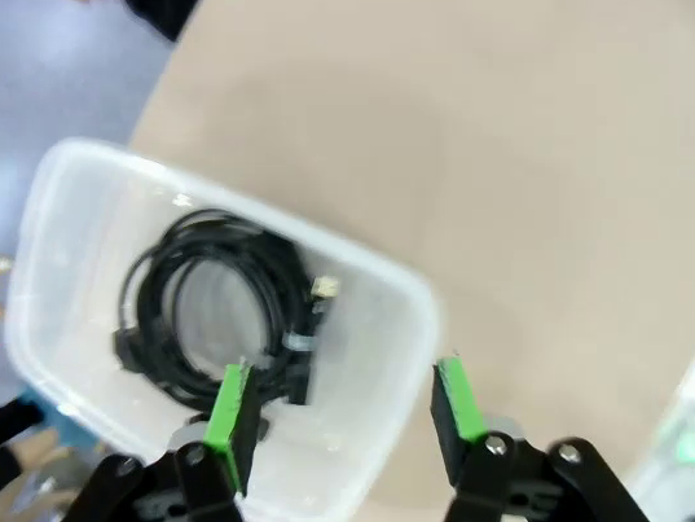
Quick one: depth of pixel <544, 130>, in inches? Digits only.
14.3
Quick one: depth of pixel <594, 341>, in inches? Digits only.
14.6
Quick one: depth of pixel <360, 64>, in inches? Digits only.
15.0
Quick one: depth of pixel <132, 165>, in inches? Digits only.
12.0
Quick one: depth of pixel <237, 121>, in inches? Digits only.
15.9
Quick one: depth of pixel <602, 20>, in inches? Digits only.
13.4
